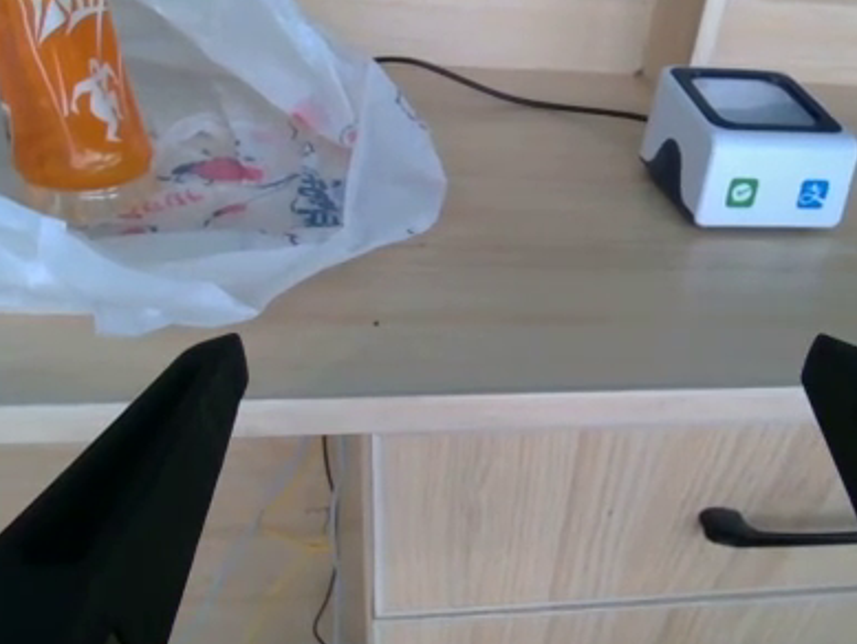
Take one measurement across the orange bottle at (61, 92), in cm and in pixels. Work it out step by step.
Real span ≈ 6.0 cm
Endpoints: (6, 105), (126, 78)
Apparent span = √((126 - 6)² + (105 - 78)²) = 123 px
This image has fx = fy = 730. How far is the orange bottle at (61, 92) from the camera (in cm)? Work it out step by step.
Distance from the camera = focal length × real span / apparent span = 730 × 6.0 / 123 = 35.6 cm
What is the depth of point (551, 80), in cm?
66.5
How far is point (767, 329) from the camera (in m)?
0.345
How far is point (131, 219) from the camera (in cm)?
38.9
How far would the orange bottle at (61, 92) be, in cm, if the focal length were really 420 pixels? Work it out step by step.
Distance from the camera = focal length × real span / apparent span = 420 × 6.0 / 123 = 20.5 cm
